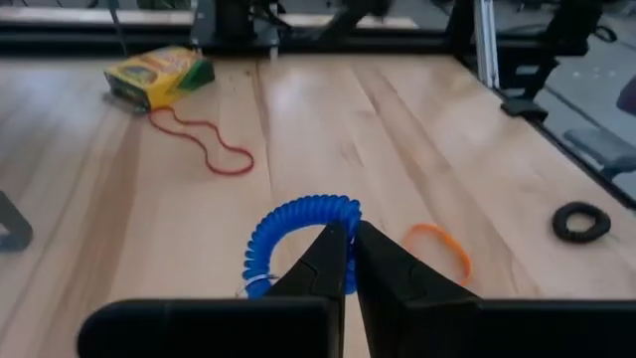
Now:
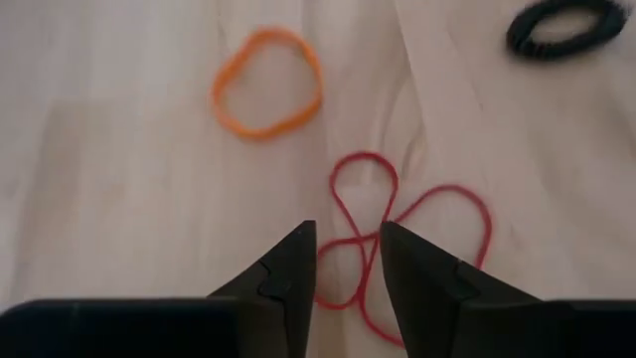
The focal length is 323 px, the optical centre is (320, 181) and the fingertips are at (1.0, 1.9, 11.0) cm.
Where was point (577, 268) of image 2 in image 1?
out of view
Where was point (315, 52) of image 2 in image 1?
[453, 239]
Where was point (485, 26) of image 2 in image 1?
[535, 219]
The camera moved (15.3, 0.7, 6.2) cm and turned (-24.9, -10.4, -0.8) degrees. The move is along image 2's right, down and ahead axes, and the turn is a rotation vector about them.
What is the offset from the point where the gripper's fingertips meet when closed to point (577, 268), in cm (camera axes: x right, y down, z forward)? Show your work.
In image 1: out of view, so can't triangulate
Depth by eye ~ 12.8 cm
Right of the camera = (x - centre x) * depth / focal length = (577 - 320) * 12.8 / 323 = 10.2 cm
Down from the camera = (y - centre y) * depth / focal length = (268 - 181) * 12.8 / 323 = 3.4 cm
From the fingertips = (right, down, depth) - fingertips = (10.2, 3.4, 12.8) - (1.0, 1.9, 11.0) = (9.2, 1.5, 1.8) cm
Between the fingers? no
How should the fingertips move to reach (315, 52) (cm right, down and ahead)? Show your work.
In image 1: (453, 239)
Lens distortion: small
Corrected for the turn = (453, 239) rotated by (24.9, 10.4, 0.8) degrees = (532, 97)
Parallax in x = 532 - 315 = 217 px
Pixels from centre = 532 - 320 = 212 px
Depth = (focal length * move right - pixels from centre * move ahead) / parallax = (323 * 15.3 - 212 * 6.2) / 217 = (4941.9 - 1314.4) / 217 = 3627.5 / 217 = 16.7 cm
Right of the camera = (x - centre x) * depth / focal length = (315 - 320) * 16.7 / 323 = -0.3 cm
Down from the camera = (y - centre y) * depth / focal length = (52 - 181) * 16.7 / 323 = -6.7 cm
From the fingertips = (right, down, depth) - fingertips = (-0.3, -6.7, 16.7) - (1.0, 1.9, 11.0) = (-1.3, -8.6, 5.7) cm
Between the fingers? no
